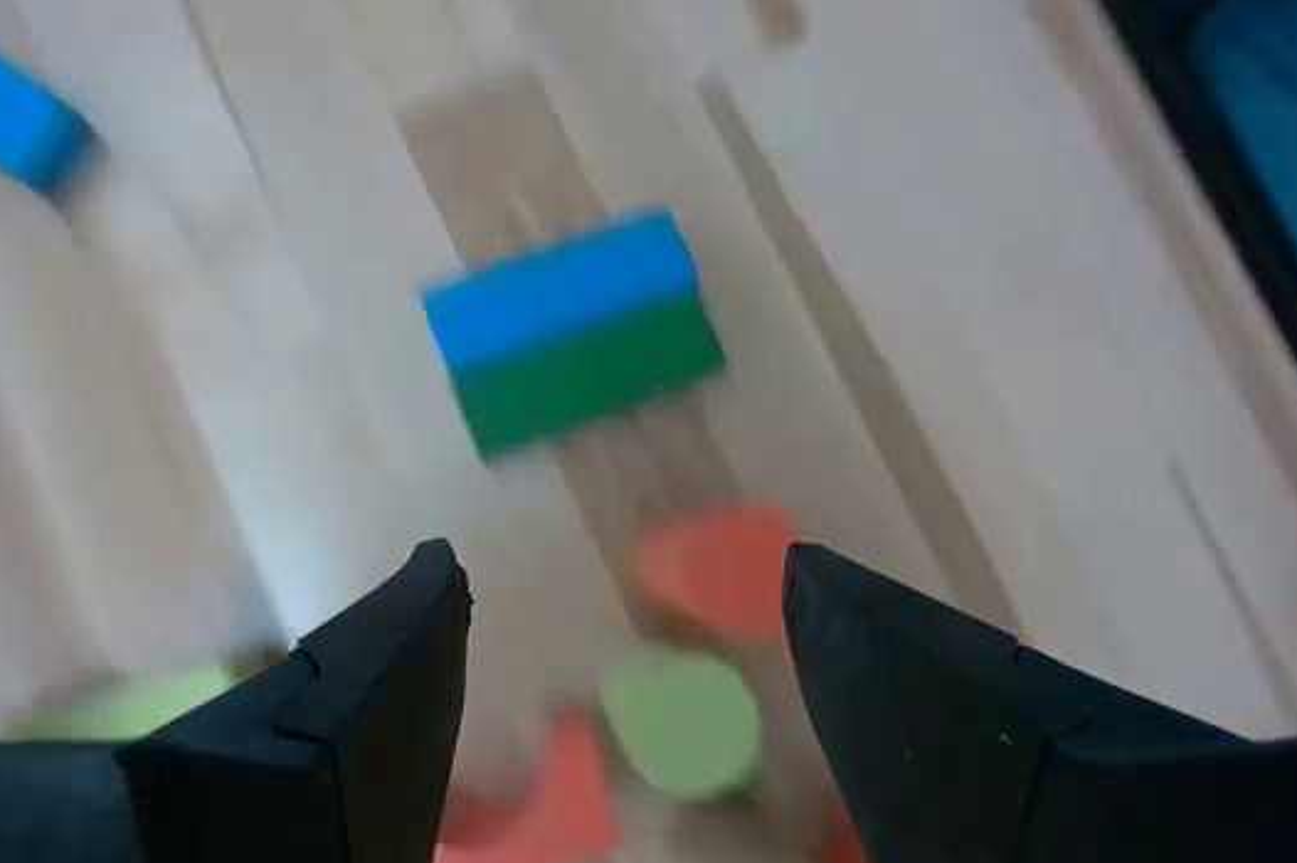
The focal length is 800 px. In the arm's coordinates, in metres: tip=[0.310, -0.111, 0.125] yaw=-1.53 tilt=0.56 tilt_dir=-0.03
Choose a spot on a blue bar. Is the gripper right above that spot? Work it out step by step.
Blue bar: pixel (612, 269)
Spot straight below the gripper: (571, 605)
Gap right in the image ≈ 0.011 m
Gap up in the image ≈ 0.093 m
Image right, in the arm's axes = (cos(yaw), sin(yaw)) = (cos(-1.53), sin(-1.53)) = (0.041, -0.999)
Image up, in the arm's axes = (-sin(yaw), cos(yaw)) = (0.999, 0.041)
Move = gap right × image right + gap up × image up = 0.011 × (0.041, -0.999) + 0.093 × (0.999, 0.041) = (0.093, -0.007) m
Target = tip + move = (0.310, -0.111) + (0.093, -0.007) = (0.403, -0.118) m
Length of the move = √(0.093² + (-0.007)²) = 0.093 m
Lined up (within 0.02 m)? 0.093 ≥ 0.02, so no
